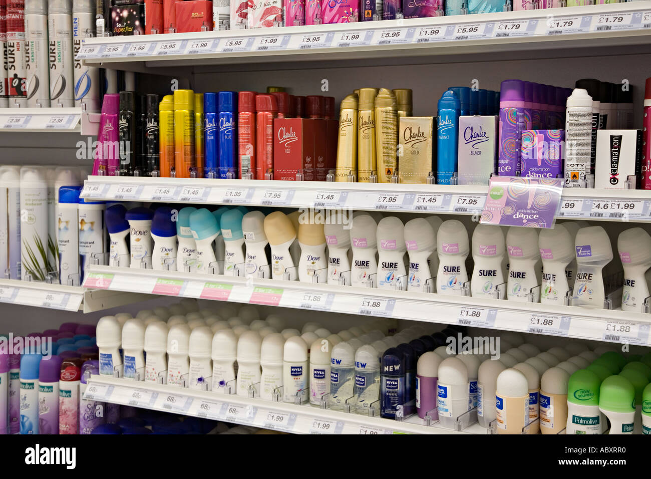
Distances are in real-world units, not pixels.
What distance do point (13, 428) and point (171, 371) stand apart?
712mm

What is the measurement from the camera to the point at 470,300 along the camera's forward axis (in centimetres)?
175

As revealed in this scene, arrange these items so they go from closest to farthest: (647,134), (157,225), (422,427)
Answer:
(647,134) < (422,427) < (157,225)

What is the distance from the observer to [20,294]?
236 centimetres

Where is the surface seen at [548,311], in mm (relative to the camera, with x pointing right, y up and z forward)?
(541, -174, 1661)

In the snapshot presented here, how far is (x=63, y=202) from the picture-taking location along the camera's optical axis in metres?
2.29

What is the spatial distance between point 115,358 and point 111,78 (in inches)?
36.9

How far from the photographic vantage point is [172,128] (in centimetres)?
214

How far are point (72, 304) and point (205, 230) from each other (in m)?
0.54

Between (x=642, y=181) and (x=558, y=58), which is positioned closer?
(x=642, y=181)

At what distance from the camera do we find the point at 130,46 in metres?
2.10

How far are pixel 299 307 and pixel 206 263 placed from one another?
412 mm

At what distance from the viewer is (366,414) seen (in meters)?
1.91

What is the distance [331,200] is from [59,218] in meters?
1.02

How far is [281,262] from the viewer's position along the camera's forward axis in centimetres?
204

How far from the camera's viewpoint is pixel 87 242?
2.29 metres

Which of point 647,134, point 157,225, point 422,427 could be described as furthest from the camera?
point 157,225

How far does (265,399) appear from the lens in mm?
2037

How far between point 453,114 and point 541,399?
76cm

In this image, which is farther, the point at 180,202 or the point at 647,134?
the point at 180,202

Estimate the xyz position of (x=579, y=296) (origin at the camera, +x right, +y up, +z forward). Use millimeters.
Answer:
(621, -140, 1677)

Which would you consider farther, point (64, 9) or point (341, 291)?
point (64, 9)

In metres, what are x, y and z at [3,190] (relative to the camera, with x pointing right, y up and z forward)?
(-1.12, 0.17, 2.38)
